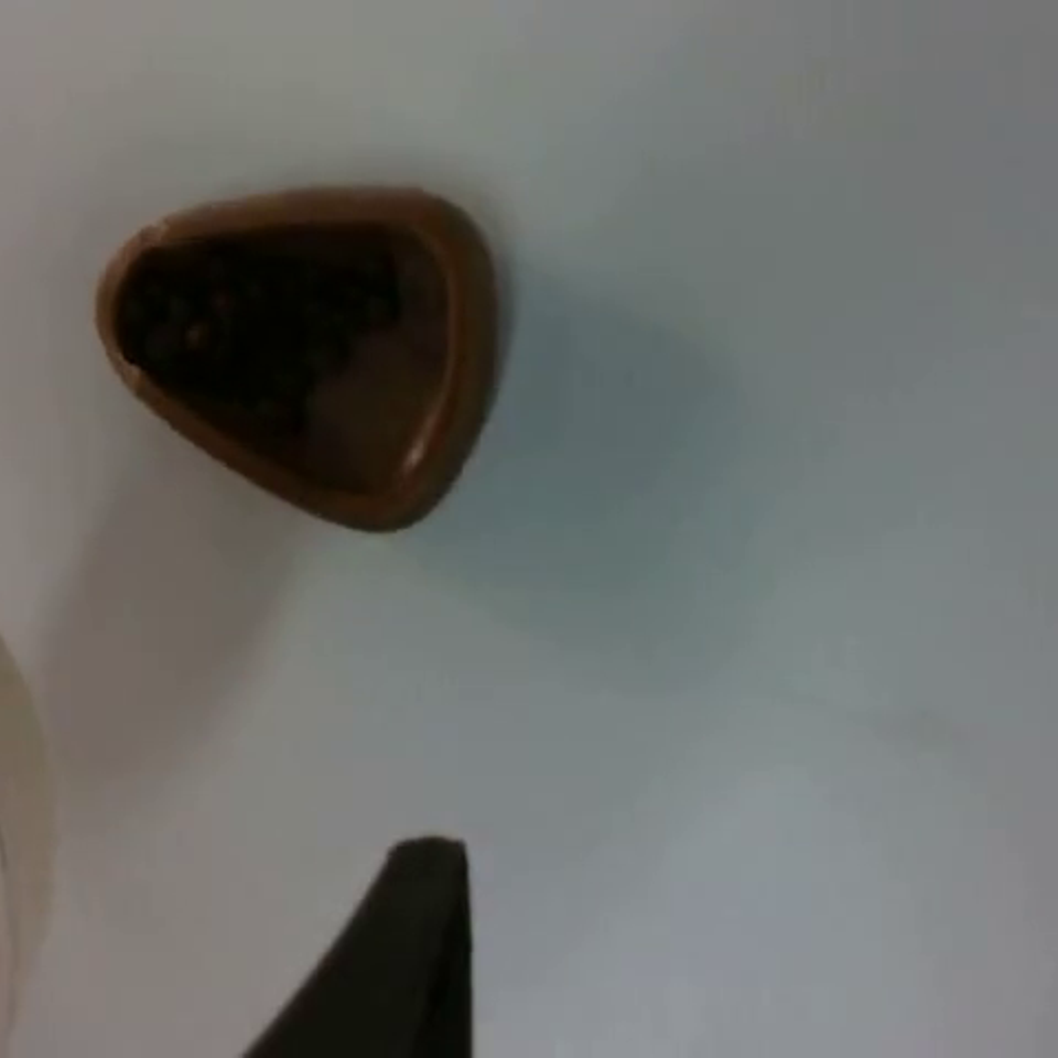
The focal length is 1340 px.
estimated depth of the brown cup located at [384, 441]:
31.0 cm
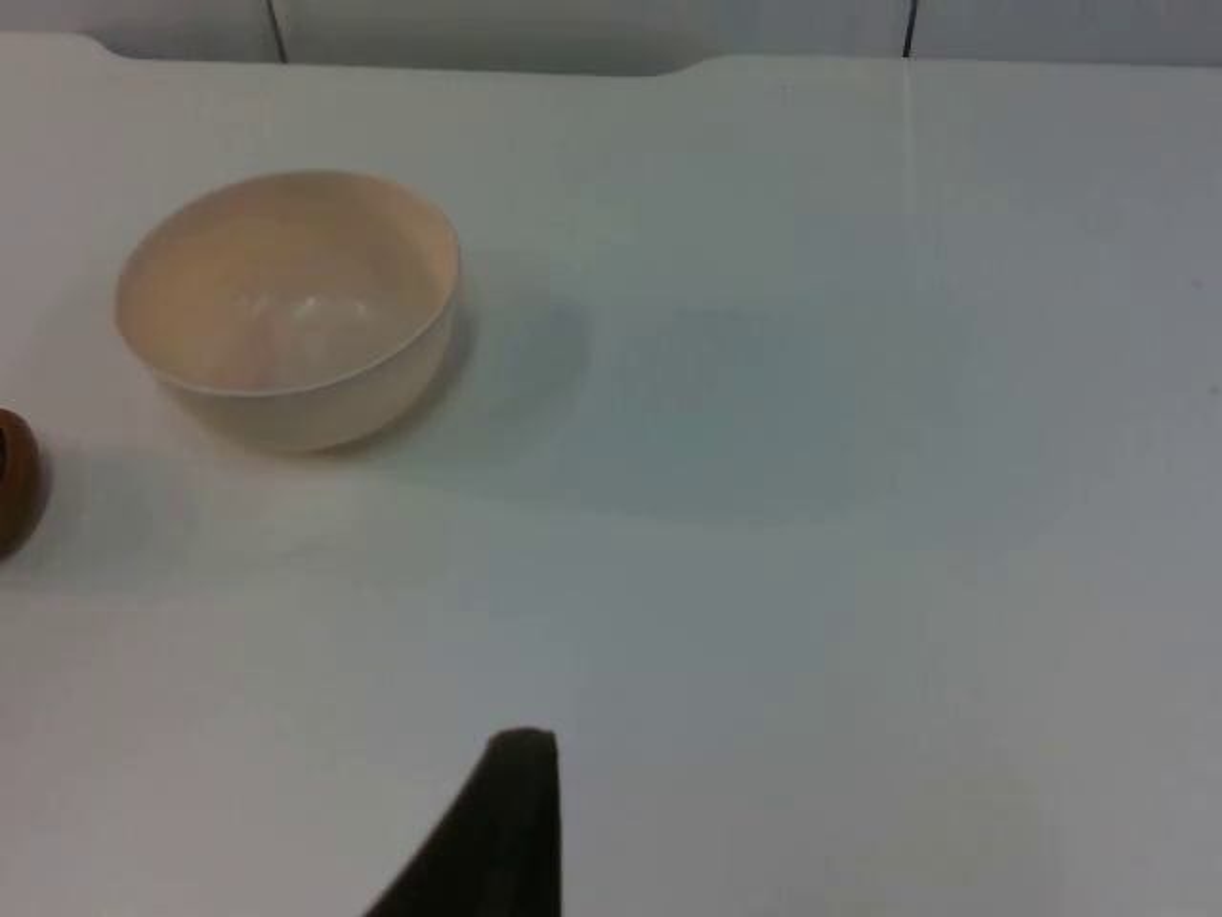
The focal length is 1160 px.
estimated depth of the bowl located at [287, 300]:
56.7 cm
